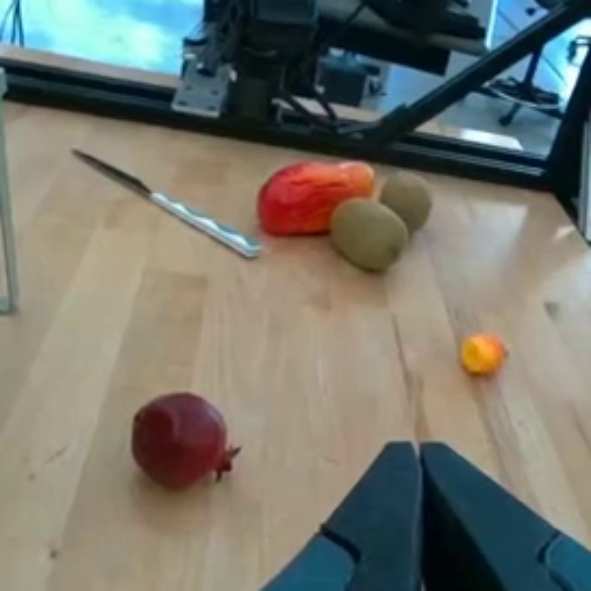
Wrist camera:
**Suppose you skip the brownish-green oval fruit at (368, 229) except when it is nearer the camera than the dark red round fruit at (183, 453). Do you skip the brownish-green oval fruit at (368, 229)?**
yes

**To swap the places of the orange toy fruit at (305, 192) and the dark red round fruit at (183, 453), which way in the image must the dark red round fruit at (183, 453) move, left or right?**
right

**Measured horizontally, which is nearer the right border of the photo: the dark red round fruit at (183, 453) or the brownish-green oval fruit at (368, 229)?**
the brownish-green oval fruit

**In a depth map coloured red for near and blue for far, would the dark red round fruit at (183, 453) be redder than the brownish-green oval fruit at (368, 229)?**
yes

